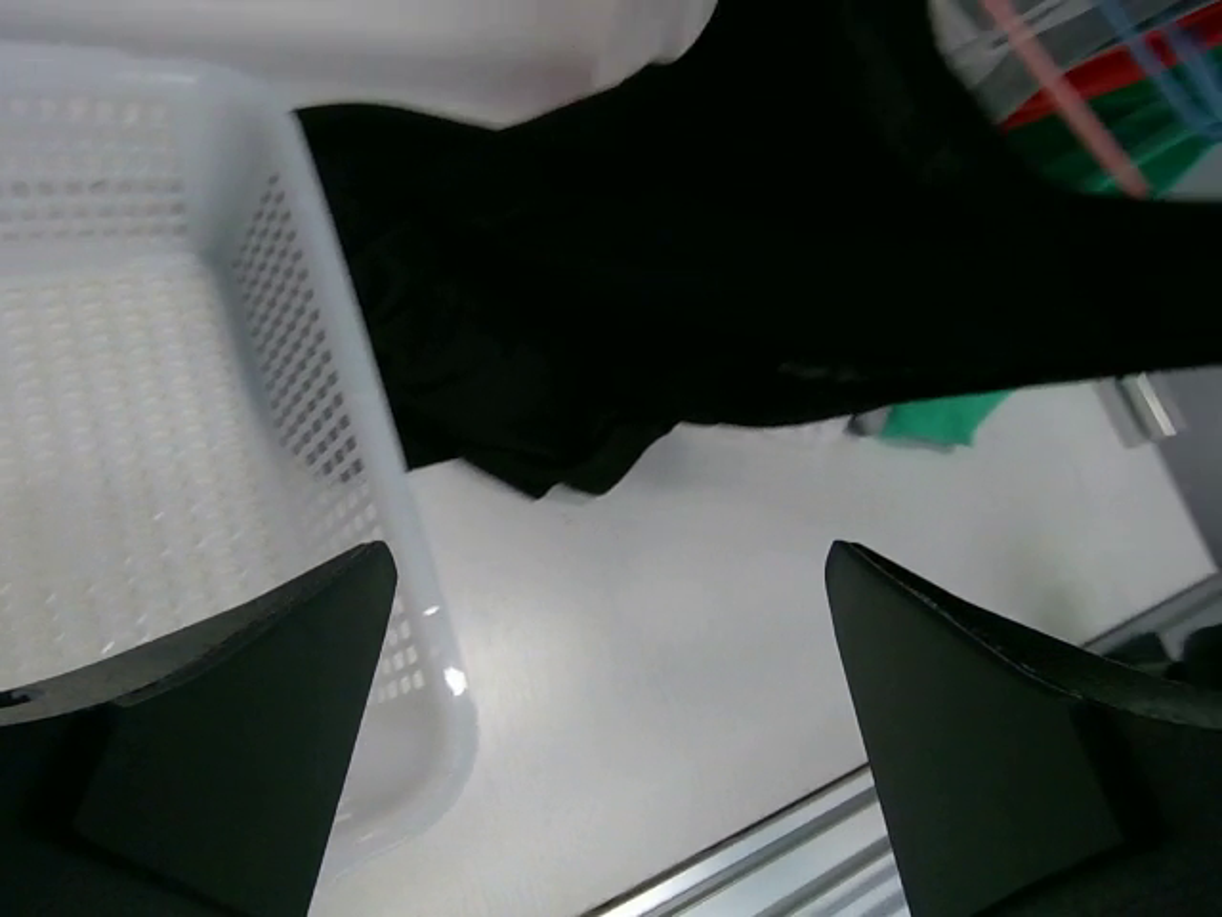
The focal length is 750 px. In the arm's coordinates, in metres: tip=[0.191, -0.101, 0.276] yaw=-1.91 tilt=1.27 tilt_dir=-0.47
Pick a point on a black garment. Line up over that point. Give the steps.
Black garment: pixel (783, 228)
Spot straight below the gripper: (447, 652)
Offset right in the picture ≈ 0.125 m
Offset up in the picture ≈ 0.187 m
Picture right, in the arm's axes = (cos(yaw), sin(yaw)) = (cos(-1.91), sin(-1.91)) = (-0.333, -0.943)
Picture up, in the arm's axes = (-sin(yaw), cos(yaw)) = (0.943, -0.333)
Move = offset right × picture right + offset up × picture up = 0.125 × (-0.333, -0.943) + 0.187 × (0.943, -0.333) = (0.135, -0.180) m
New position = tip + move = (0.191, -0.101) + (0.135, -0.180) = (0.326, -0.281) m
Length of the move = √(0.135² + (-0.180)²) = 0.225 m
Lined up before the move (within 0.02 m)? 0.225 ≥ 0.02, so no
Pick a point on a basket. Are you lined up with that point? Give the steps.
Basket: pixel (201, 447)
Spot straight below the gripper: (447, 652)
Offset right in the picture ≈ -0.115 m
Offset up in the picture ≈ 0.108 m
Picture right, in the arm's axes = (cos(yaw), sin(yaw)) = (cos(-1.91), sin(-1.91)) = (-0.333, -0.943)
Picture up, in the arm's axes = (-sin(yaw), cos(yaw)) = (0.943, -0.333)
Move = offset right × picture right + offset up × picture up = -0.115 × (-0.333, -0.943) + 0.108 × (0.943, -0.333) = (0.140, 0.072) m
New position = tip + move = (0.191, -0.101) + (0.140, 0.072) = (0.331, -0.029) m
Length of the move = √(0.140² + 0.072²) = 0.157 m
Lined up (within 0.02 m)? 0.157 ≥ 0.02, so no
